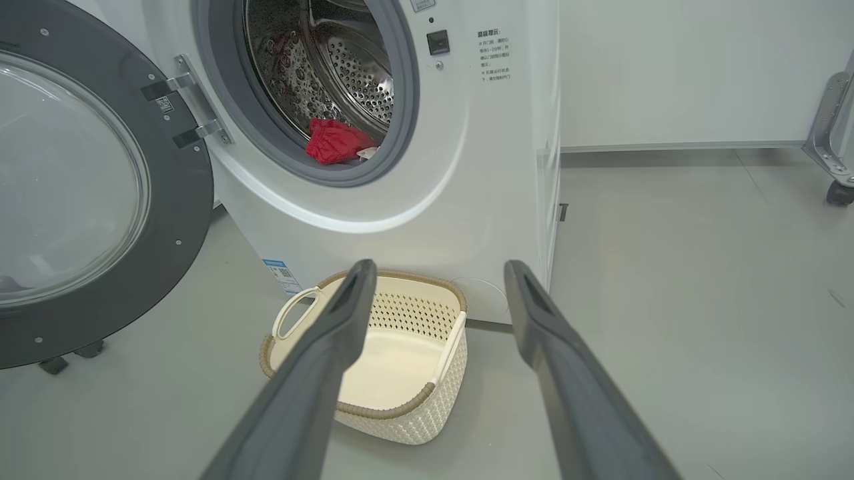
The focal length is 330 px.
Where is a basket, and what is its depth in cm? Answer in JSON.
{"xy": [413, 427], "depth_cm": 40.4}
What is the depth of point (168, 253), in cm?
46.6
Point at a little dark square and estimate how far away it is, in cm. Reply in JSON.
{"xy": [438, 41], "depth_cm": 32.5}
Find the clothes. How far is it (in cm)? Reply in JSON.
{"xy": [333, 141], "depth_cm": 52.1}
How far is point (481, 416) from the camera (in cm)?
46.2
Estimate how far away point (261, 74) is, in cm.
51.1
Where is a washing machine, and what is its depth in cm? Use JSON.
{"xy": [467, 173], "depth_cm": 38.9}
